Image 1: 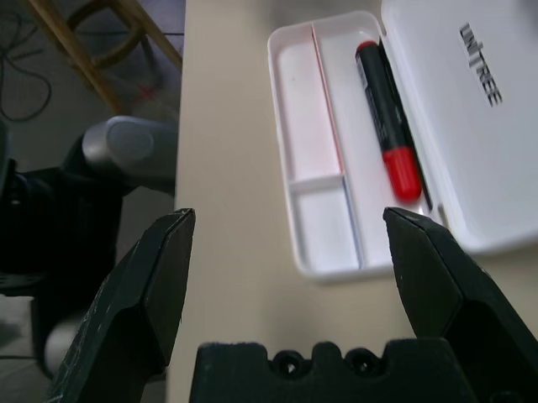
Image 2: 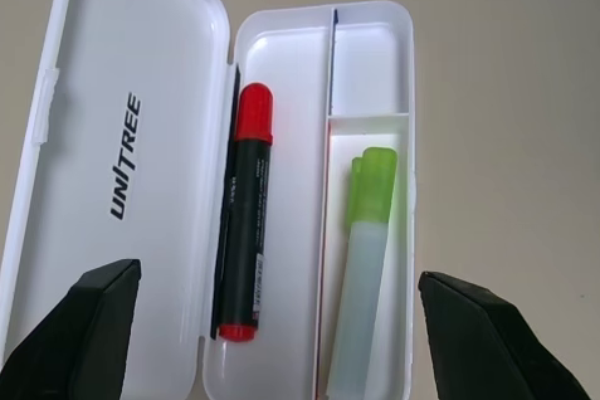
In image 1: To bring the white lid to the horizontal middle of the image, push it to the left.
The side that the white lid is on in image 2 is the left.
